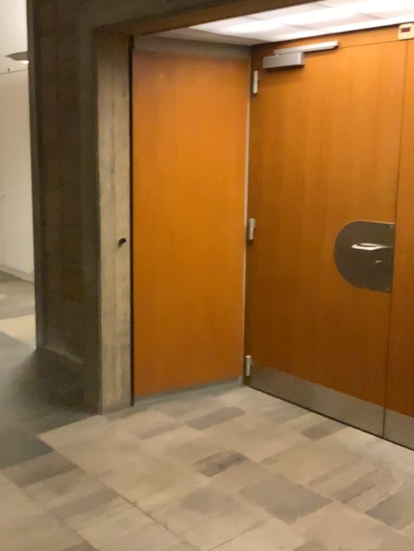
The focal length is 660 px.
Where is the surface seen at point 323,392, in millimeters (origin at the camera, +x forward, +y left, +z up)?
(3858, -662, -668)

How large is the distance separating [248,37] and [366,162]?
0.94 meters

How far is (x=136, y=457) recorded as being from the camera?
10.7 feet

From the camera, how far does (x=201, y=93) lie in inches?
151

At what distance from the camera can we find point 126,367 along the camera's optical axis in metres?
3.86

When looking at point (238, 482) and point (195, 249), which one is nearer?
point (238, 482)

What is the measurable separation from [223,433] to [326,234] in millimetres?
1217

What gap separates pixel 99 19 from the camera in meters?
3.25

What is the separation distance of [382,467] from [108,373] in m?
1.54

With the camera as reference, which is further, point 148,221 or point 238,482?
point 148,221

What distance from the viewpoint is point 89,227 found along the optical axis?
3.65 metres

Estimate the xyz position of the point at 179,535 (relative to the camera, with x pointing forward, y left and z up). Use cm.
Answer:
(262, 11, -101)

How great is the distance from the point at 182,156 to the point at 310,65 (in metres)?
0.87

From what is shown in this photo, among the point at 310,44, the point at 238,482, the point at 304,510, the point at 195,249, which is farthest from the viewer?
the point at 195,249

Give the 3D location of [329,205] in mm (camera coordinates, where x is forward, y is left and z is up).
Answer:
(3654, -670, 383)

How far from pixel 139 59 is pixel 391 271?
1.76 m

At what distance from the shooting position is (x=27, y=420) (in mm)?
3612

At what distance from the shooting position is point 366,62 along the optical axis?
3363 millimetres

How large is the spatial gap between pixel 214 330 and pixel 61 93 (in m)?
1.83

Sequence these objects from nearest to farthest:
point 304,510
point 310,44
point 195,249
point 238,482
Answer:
point 304,510
point 238,482
point 310,44
point 195,249

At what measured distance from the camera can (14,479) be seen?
2.99 meters

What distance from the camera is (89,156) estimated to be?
3.58 m

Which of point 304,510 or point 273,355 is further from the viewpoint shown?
point 273,355
